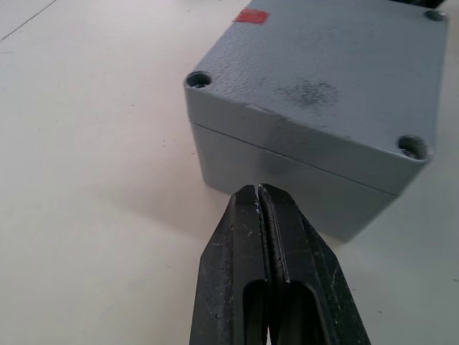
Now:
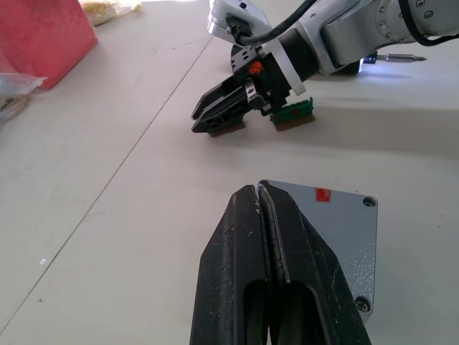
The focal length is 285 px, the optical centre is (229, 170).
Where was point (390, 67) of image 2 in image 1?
out of view
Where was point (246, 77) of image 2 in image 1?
out of view
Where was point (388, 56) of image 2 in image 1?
out of view
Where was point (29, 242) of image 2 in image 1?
out of view
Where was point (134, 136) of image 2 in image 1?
out of view
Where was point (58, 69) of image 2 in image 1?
out of view
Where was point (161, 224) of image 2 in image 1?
[105, 82]
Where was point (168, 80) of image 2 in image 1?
out of view
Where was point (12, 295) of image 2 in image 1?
out of view
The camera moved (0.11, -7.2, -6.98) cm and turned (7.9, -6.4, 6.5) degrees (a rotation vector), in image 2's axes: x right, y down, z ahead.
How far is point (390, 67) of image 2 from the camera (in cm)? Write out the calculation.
Same point in image 1: out of view, so can't triangulate
Depth: about 35.4 cm
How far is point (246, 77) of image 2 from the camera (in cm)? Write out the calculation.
Same point in image 1: out of view, so can't triangulate
Depth: about 26.8 cm
